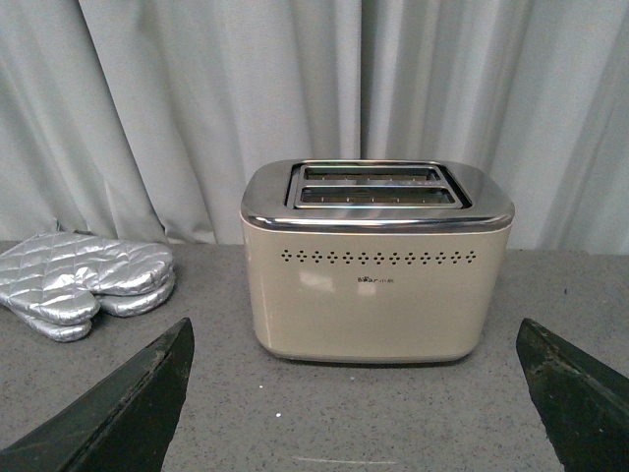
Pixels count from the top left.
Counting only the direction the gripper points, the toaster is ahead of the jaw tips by 20.4 cm.
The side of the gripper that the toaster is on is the right.
